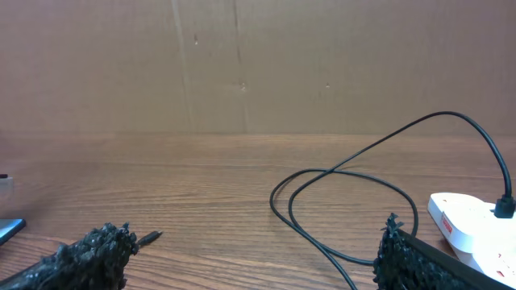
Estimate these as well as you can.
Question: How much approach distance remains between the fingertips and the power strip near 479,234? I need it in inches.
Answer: 4.9 in

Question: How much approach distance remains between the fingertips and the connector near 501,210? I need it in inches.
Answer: 5.4 in

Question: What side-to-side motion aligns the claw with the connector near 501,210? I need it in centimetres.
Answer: 24.3 cm to the right

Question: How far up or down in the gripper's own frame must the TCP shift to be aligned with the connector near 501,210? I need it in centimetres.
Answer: 9.6 cm down

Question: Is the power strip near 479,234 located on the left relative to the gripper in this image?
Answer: no

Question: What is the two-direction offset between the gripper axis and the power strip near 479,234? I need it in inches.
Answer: 8.6 in to the right, 4.5 in down

